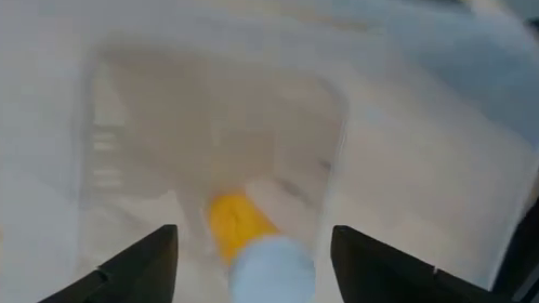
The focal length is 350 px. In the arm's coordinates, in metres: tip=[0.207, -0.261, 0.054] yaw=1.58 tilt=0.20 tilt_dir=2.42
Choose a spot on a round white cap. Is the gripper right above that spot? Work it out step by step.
Round white cap: pixel (273, 269)
Going straight down, the gripper lands at: (259, 238)
Gap right in the image: about 0.004 m
Gap up in the image: about -0.008 m
Image right, in the arm's axes = (cos(yaw), sin(yaw)) = (cos(1.58), sin(1.58)) = (-0.009, 1.000)
Image up, in the arm's axes = (-sin(yaw), cos(yaw)) = (-1.000, -0.009)
Move = gap right * image right + gap up * image up = 0.004 * (-0.009, 1.000) + (-0.008) * (-1.000, -0.009) = (0.008, 0.004) m
Target = tip + move = (0.207, -0.261) + (0.008, 0.004) = (0.215, -0.257) m
Distance to move = sqrt(0.008^2 + 0.004^2) = 0.009 m
Lined up (within 0.02 m)? 0.009 < 0.02, so yes
